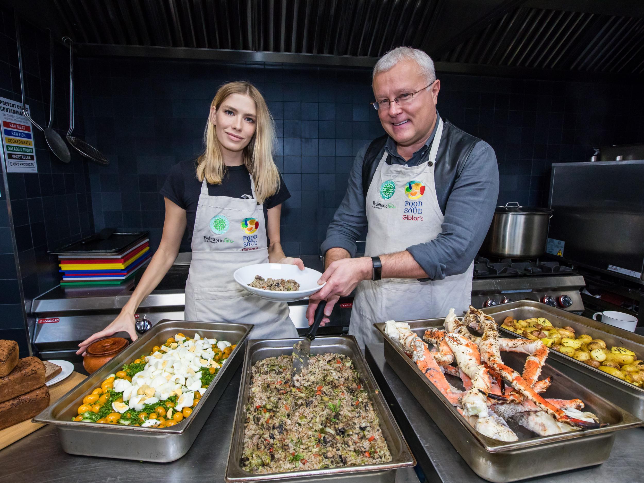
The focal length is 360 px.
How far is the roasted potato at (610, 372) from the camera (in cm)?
116.1
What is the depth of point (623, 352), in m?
1.292
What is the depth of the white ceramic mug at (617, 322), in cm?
186.6
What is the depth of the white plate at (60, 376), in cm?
142.0
